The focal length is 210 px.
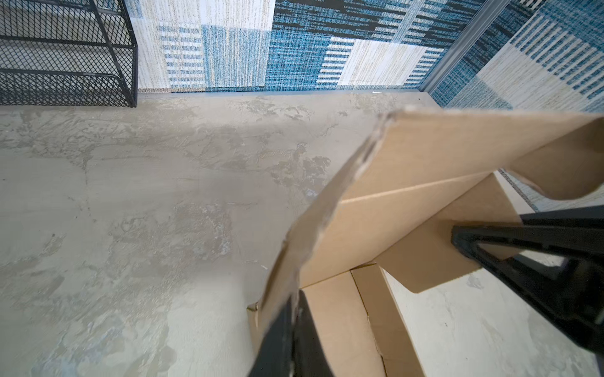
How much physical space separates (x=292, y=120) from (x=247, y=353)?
0.372m

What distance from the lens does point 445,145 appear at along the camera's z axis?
74 mm

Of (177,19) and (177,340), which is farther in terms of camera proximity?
(177,19)

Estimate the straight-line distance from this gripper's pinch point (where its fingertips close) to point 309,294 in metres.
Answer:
0.181

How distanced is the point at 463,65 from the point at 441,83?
0.214 feet

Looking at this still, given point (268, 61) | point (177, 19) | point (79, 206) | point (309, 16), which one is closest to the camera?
point (79, 206)

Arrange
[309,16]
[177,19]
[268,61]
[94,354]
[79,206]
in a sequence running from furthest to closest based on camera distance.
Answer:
[268,61] > [309,16] > [177,19] > [79,206] > [94,354]

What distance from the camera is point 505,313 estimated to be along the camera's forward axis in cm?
34.0

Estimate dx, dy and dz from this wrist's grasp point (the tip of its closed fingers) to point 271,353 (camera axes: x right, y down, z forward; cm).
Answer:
(-0.4, -0.4, -3.3)

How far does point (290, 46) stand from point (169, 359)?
51.5 centimetres

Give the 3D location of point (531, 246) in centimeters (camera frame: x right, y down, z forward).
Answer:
(14.8, 3.7, 12.9)

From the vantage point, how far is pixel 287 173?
14.69 inches

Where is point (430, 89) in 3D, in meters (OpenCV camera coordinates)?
(0.464, -0.286, 0.693)

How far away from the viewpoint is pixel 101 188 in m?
0.284

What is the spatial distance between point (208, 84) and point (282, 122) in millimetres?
175

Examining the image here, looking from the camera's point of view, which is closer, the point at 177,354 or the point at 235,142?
the point at 177,354

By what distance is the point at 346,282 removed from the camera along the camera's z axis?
0.884 feet

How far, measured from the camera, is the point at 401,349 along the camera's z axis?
0.767 feet

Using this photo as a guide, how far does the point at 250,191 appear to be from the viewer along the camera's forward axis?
0.338 m

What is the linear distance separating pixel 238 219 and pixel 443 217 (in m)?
0.244

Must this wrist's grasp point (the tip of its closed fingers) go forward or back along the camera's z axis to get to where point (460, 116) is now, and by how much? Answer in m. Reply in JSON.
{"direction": "back", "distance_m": 0.032}

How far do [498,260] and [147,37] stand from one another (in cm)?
51.3

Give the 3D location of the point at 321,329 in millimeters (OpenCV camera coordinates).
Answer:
(37, 159, 242)

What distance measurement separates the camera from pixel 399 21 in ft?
1.634

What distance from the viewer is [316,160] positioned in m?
0.407

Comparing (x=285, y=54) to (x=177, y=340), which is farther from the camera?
(x=285, y=54)

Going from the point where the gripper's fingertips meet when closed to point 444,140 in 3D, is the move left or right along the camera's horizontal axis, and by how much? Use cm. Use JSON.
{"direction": "right", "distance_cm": 5.3}
